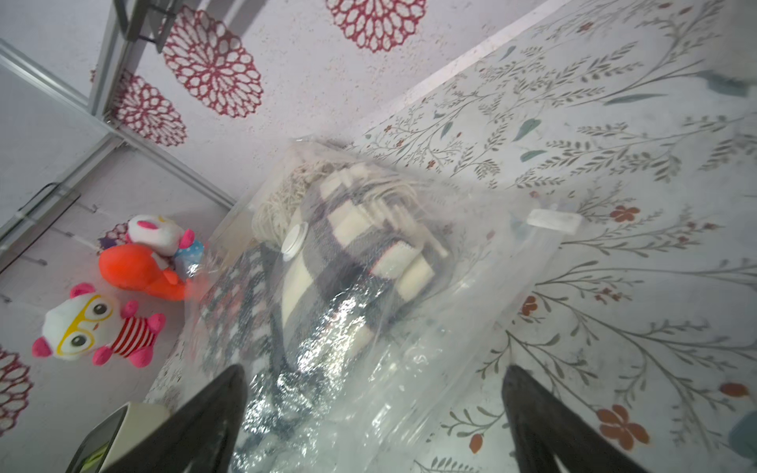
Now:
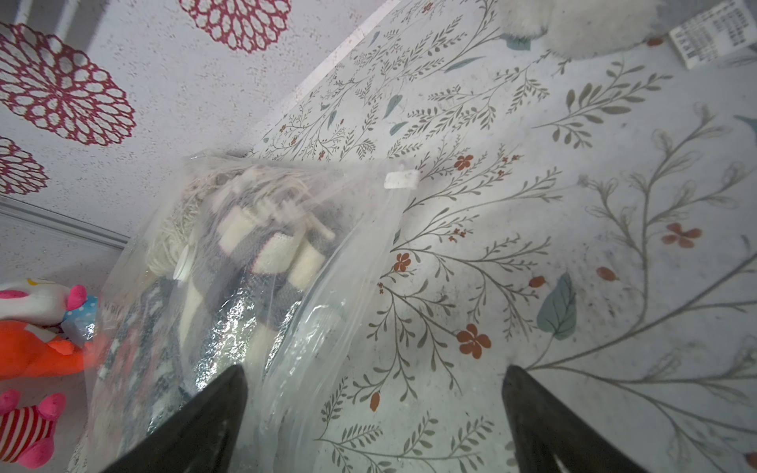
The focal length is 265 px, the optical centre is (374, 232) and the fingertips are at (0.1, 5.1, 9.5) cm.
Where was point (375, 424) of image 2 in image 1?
[474, 467]
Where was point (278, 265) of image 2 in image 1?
[397, 273]
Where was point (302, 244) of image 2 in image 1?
[417, 256]
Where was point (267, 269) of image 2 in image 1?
[388, 274]
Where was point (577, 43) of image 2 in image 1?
out of view
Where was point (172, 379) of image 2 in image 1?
[270, 343]
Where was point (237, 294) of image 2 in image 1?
[352, 289]
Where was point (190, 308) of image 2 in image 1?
[299, 285]
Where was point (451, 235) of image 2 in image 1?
[598, 294]
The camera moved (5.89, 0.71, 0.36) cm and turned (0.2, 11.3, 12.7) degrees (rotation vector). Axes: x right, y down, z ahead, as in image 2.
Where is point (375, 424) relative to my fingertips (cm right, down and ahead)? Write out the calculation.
Match in image 1: (474, 467)
Lens distortion: small
With the camera's turn undone = (474, 467) rotated by (-0.2, -11.3, -12.7) degrees = (463, 432)
Shift in x = 463 - 375 = 88 px
Pixels from centre = 463 - 374 = 89 px
Depth = (focal length * move right - pixels from centre * move ahead) / shift = (265 * 5.89 - 89 * 0.36) / 88 = (1560.85 - 32.04) / 88 = 1528.81 / 88 = 17.4 cm
Right of the camera ~ 0.0 cm
Down from the camera ~ 11.8 cm
From the fingertips = (right, down, depth) - fingertips = (0.0, 11.8, 17.4) - (0.1, 5.1, 9.5) = (-0.1, 6.7, 7.9) cm
If I closed now, would that point be between the fingertips? no
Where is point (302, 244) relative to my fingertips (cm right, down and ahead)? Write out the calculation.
Match in image 1: (417, 256)
Lens distortion: small
With the camera's turn undone = (417, 256) rotated by (-0.2, -11.3, -12.7) degrees = (369, 252)
Shift in x = 369 - 302 = 67 px
Pixels from centre = 369 - 374 = -5 px
Depth = (focal length * move right - pixels from centre * move ahead) / shift = (265 * 5.89 - (-5) * 0.36) / 67 = (1560.85 - (-1.8)) / 67 = 1562.65 / 67 = 23.3 cm
Right of the camera = (x - centre x) * depth / focal length = (302 - 374) * 23.3 / 265 = -6.3 cm
Down from the camera = (y - centre y) * depth / focal length = (244 - 232) * 23.3 / 265 = 1.1 cm
From the fingertips = (right, down, depth) - fingertips = (-6.3, 1.1, 23.3) - (0.1, 5.1, 9.5) = (-6.4, -4.0, 13.8) cm
If I closed now, would that point be between the fingertips? no
